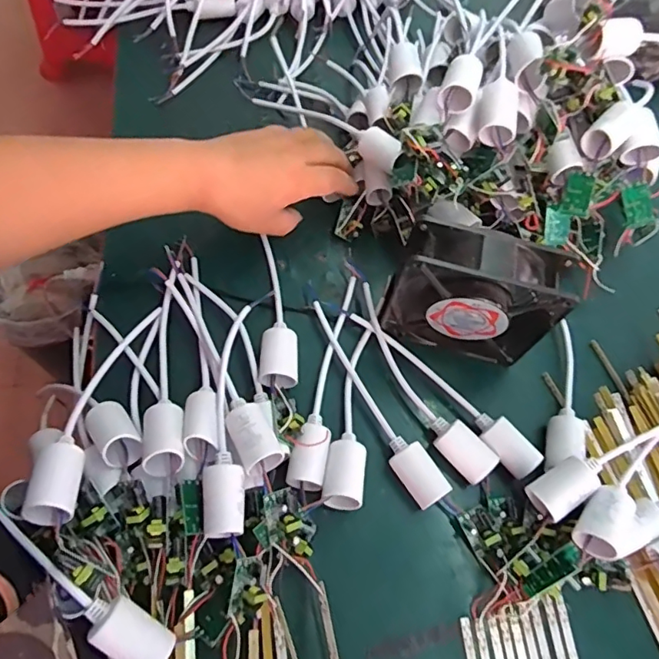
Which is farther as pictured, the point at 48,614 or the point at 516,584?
the point at 516,584

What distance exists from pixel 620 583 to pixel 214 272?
0.40m

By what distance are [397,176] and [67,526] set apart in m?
0.36

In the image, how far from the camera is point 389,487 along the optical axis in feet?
1.33

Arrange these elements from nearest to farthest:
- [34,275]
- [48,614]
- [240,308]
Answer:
[48,614], [240,308], [34,275]

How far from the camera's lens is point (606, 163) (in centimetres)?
45.3

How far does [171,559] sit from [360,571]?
134mm

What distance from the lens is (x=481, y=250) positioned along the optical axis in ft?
1.19

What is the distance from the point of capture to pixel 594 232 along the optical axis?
48.7 centimetres

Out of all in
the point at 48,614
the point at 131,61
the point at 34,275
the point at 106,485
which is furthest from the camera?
the point at 34,275

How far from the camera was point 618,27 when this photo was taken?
0.42 m

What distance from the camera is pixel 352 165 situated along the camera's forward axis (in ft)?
1.65

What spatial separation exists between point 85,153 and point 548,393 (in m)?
0.41

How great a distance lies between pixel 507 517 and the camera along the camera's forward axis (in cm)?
39.1

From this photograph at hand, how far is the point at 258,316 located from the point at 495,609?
0.28 meters

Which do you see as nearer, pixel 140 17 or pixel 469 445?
pixel 469 445

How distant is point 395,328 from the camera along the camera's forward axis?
446mm

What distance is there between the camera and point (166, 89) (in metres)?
0.56

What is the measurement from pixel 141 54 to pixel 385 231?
340mm

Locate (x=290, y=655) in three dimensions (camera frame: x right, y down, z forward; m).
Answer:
(-0.025, 0.210, 0.338)

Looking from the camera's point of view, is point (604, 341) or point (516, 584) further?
point (604, 341)

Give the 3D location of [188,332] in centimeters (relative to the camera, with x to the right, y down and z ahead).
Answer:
(-11.6, 0.3, 43.4)

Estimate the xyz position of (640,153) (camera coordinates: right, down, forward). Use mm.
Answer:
(261, -147, 441)
